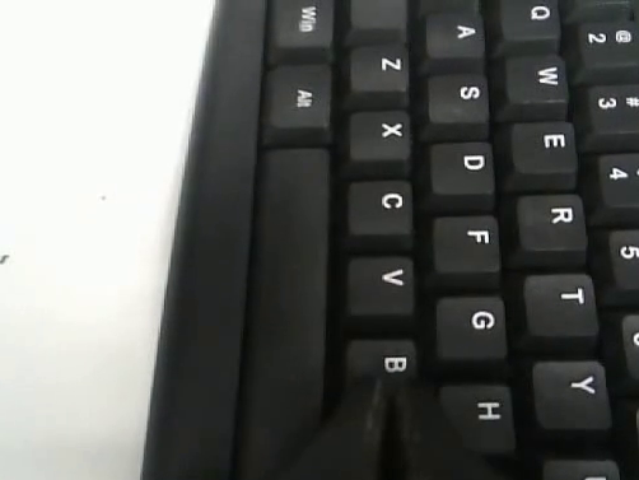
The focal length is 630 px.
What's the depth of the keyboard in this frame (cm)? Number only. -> 14.2
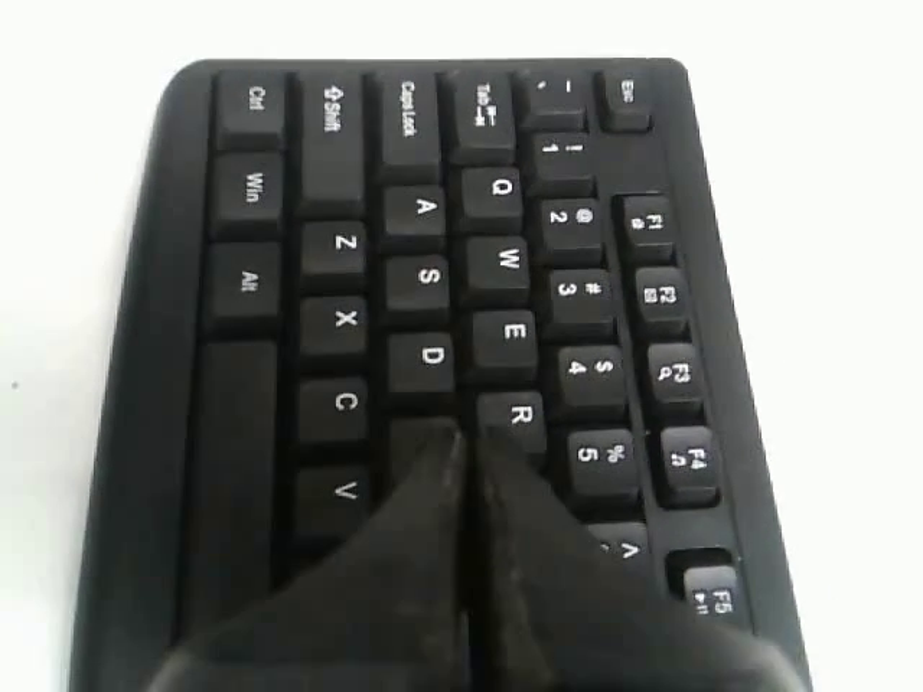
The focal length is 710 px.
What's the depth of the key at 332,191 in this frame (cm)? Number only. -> 16.9
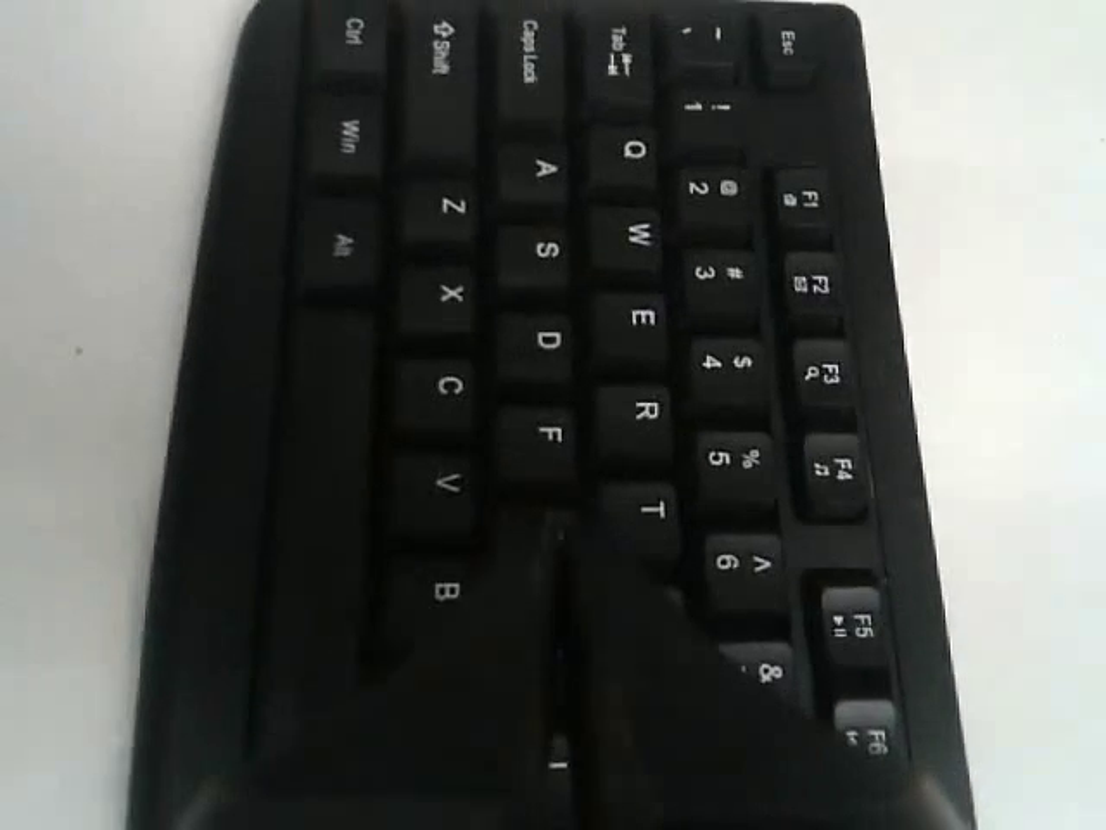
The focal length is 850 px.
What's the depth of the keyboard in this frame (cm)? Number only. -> 17.1
